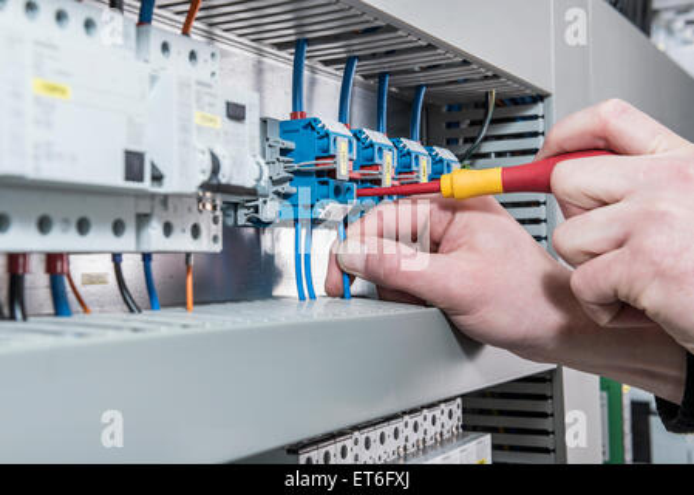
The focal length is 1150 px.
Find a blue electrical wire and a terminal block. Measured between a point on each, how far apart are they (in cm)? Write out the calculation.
Blue electrical wire: at (299, 259), depth ≈ 68.1 cm
Terminal block: at (268, 183), depth ≈ 65.5 cm
Offset in the image plane ≈ 4.7 cm
Depth offset = 68.1 − 65.5 = 2.6 cm
Straight-line distance = √(offset in the image plane² + depth offset²) = √(4.7² + 2.6²) = 5.4 cm
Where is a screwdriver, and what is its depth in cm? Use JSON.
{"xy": [487, 181], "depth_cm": 61.9}
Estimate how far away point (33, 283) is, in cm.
59.8
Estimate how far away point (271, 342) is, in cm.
52.3
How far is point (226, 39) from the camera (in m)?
0.716
